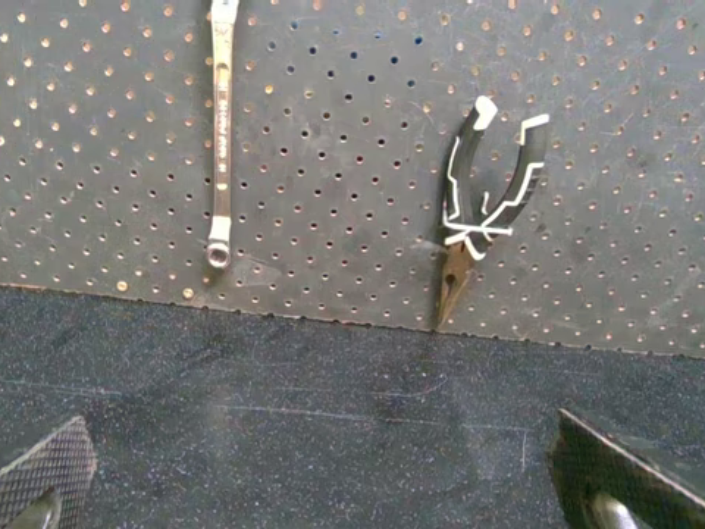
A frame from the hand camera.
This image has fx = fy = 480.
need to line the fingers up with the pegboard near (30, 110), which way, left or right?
I'm going with left.
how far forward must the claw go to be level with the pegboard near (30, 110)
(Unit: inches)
That'd be 9.8 inches.
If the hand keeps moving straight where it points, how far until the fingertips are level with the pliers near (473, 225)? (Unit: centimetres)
Approx. 22.9 centimetres.
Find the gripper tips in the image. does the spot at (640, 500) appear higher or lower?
The spot at (640, 500) is lower in the image.
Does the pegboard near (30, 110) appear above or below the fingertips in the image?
The pegboard near (30, 110) appears above the fingertips in the image.
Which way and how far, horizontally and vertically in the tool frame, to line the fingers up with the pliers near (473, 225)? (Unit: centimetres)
Move the gripper 9.4 centimetres right and 4.2 centimetres down.
